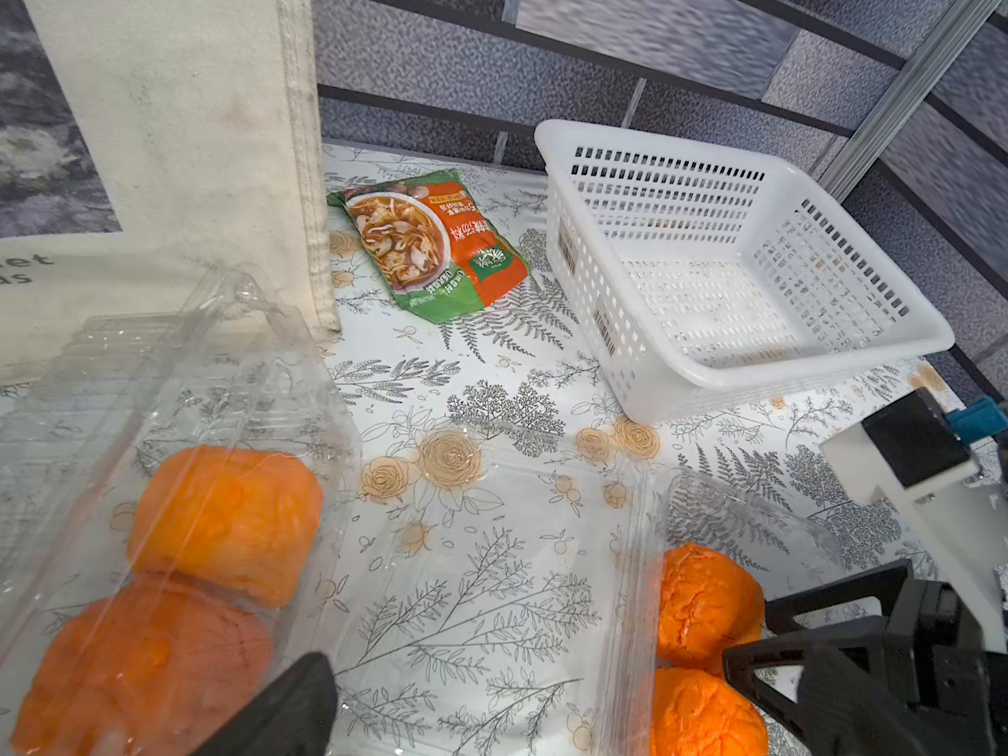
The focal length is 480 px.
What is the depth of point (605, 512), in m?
0.327
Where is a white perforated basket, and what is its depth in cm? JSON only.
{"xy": [733, 290], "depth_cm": 54.1}
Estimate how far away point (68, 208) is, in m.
0.216
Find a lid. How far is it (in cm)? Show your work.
Position in the image: (476, 654)
Edge pixels: (355, 606), (618, 635)
Size in the image = sqrt((618 - 355)^2 + (635 - 606)^2) = 265 px
Real size ≈ 14.6 cm
Distance = focal length * real size / size in the image = 480 * 14.6 / 265 = 26.4 cm
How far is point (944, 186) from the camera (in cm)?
64.9
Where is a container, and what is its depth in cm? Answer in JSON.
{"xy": [694, 508], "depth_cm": 35.5}
